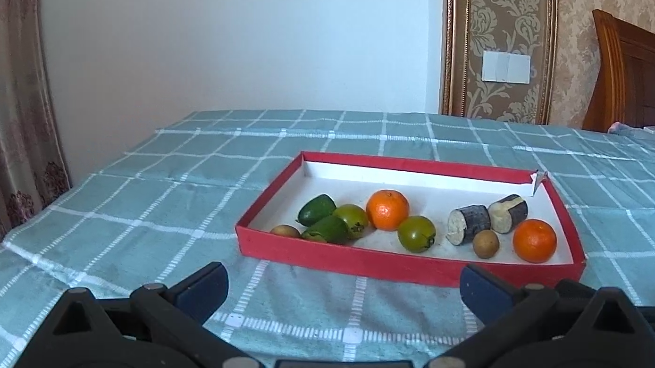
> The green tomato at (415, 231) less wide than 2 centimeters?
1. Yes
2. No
2. No
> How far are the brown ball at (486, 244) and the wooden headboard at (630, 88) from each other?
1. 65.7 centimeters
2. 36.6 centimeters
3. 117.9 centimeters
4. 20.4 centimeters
3. 117.9 centimeters
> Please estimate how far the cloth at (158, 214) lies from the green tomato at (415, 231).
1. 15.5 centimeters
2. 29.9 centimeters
2. 29.9 centimeters
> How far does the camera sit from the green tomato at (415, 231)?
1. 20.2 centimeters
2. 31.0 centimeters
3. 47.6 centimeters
2. 31.0 centimeters
